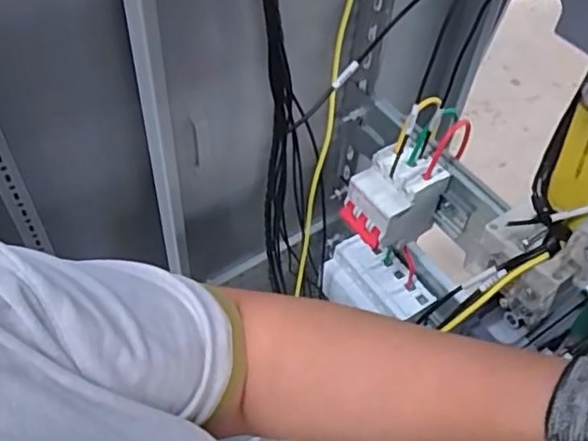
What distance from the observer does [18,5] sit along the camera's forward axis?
423 millimetres

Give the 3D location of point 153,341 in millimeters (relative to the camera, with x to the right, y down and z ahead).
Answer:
(-67, 58, 297)

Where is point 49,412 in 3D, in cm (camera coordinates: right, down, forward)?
(-9.1, 7.1, 23.0)

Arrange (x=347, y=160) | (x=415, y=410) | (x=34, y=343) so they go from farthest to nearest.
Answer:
1. (x=347, y=160)
2. (x=415, y=410)
3. (x=34, y=343)

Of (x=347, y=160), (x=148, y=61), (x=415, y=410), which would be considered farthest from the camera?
(x=347, y=160)

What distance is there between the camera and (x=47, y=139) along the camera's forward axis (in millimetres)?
527

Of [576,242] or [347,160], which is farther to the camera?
[347,160]

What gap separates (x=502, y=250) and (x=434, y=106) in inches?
6.11

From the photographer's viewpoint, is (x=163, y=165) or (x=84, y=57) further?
(x=163, y=165)

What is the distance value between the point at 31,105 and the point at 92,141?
6.1 cm

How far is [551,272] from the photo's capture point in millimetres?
369

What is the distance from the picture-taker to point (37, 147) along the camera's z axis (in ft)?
1.736

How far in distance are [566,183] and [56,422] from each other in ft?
1.004

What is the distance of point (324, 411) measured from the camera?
335 millimetres

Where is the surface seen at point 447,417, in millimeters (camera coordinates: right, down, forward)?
(74, 95, 296)

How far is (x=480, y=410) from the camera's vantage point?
285mm

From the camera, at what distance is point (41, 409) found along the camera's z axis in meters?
0.229

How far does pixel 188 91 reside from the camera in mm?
497

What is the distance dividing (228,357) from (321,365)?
51 millimetres

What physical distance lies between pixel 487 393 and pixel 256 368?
0.132m

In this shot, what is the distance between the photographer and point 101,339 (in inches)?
10.42

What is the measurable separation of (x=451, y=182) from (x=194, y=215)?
0.803 ft
